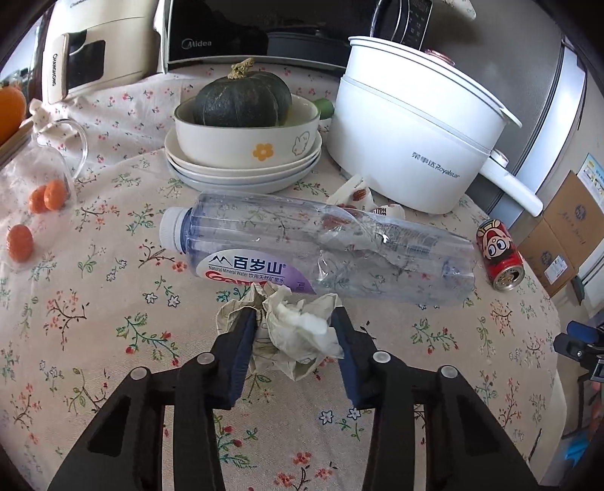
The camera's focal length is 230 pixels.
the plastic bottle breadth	5 centimetres.
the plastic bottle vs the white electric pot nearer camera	The plastic bottle.
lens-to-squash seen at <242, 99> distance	16 centimetres.
